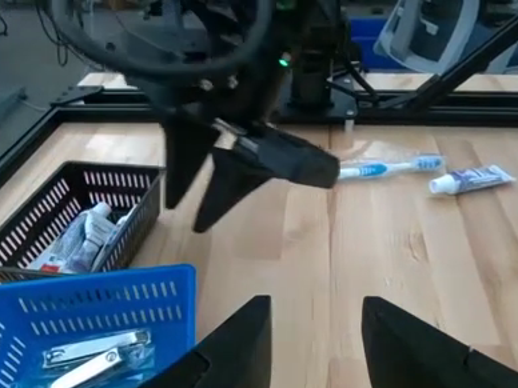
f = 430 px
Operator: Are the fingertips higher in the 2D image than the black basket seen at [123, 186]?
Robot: No.
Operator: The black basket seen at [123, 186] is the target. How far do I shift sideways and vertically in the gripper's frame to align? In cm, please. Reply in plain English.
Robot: The in-plane displacement from the gripper axis to the black basket seen at [123, 186] amounts to 17.3 centimetres left and 4.0 centimetres down.
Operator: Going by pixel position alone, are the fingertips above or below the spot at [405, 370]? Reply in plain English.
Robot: The fingertips appear above the spot at [405, 370] in the image.
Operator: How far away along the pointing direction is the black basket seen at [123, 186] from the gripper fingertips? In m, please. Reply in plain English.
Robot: Depth-wise, along the approach, the black basket seen at [123, 186] lies in front of the fingers by 0.341 metres.
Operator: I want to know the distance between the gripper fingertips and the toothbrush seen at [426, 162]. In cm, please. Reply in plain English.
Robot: Measured from the fingertips, the toothbrush seen at [426, 162] is 43.9 centimetres away.
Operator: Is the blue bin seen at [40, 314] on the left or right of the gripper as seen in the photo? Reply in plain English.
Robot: To reach the blue bin seen at [40, 314], the hand has to go left.
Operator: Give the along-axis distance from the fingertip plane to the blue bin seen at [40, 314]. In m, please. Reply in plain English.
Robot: The blue bin seen at [40, 314] lies ahead of the gripper tips, along the gripper axis, by 0.194 metres.
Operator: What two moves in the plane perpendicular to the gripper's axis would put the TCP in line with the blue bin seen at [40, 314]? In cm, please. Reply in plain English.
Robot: To center the blue bin seen at [40, 314] on the tool axis, the gripper moves 19.4 centimetres left and 10.7 centimetres down.
